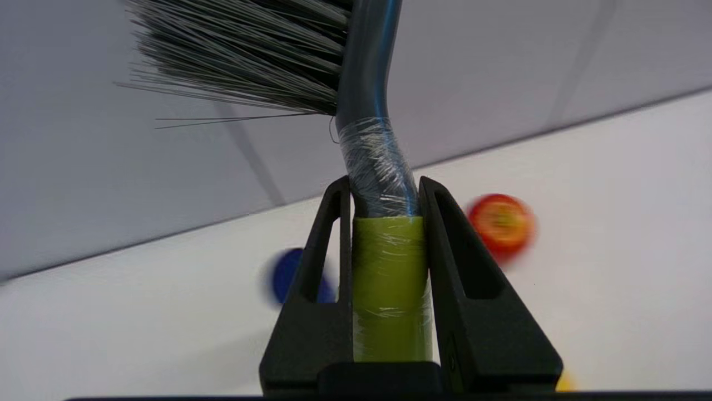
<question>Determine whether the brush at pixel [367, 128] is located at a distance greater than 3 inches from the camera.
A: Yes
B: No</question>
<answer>A</answer>
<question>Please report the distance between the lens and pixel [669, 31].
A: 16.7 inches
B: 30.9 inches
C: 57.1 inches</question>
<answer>A</answer>
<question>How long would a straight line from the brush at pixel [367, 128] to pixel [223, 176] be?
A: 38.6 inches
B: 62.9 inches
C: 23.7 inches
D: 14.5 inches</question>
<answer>D</answer>
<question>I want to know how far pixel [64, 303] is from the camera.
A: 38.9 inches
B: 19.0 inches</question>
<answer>B</answer>
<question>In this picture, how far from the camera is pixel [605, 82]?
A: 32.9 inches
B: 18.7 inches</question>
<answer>B</answer>
